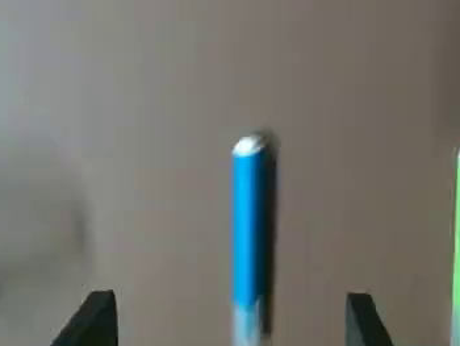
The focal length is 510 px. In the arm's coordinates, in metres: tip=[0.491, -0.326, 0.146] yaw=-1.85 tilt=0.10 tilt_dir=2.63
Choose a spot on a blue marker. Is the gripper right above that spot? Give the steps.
Blue marker: pixel (248, 232)
Going straight down, the gripper lands at: (253, 173)
Gap right in the picture: about -0.002 m
Gap up in the picture: about -0.036 m
Picture right, in the arm's axes = (cos(yaw), sin(yaw)) = (cos(-1.85), sin(-1.85)) = (-0.276, -0.961)
Picture up, in the arm's axes = (-sin(yaw), cos(yaw)) = (0.961, -0.276)
Move = gap right * picture right + gap up * picture up = -0.002 * (-0.276, -0.961) + (-0.036) * (0.961, -0.276) = (-0.034, 0.012) m
Goal = tip + move = (0.491, -0.326) + (-0.034, 0.012) = (0.457, -0.314) m
Length of the move = sqrt((-0.034)^2 + 0.012^2) = 0.036 m
Lined up (within 0.02 m)? 0.036 >= 0.02, so no
